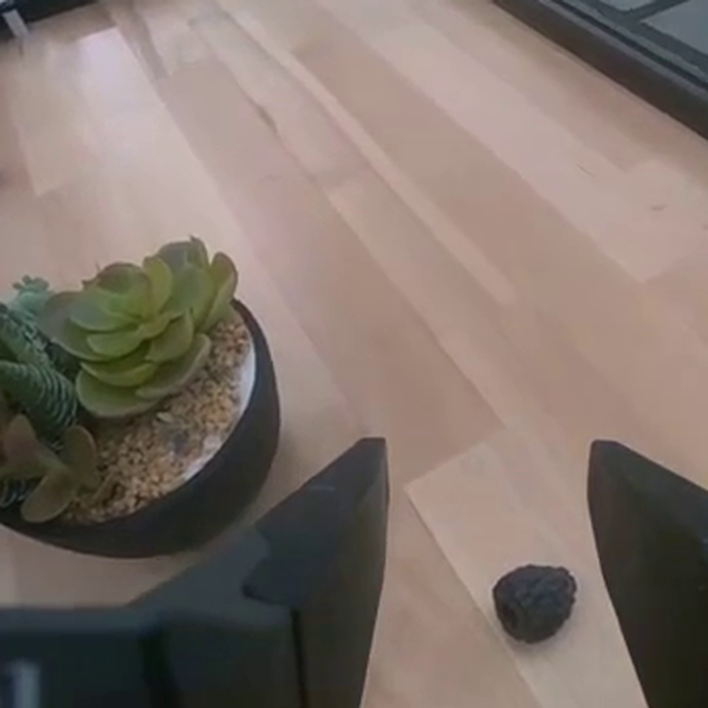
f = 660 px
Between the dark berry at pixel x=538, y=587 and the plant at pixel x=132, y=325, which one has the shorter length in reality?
dark berry
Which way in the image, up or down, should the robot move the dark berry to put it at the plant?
up
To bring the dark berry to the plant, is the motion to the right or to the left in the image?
left
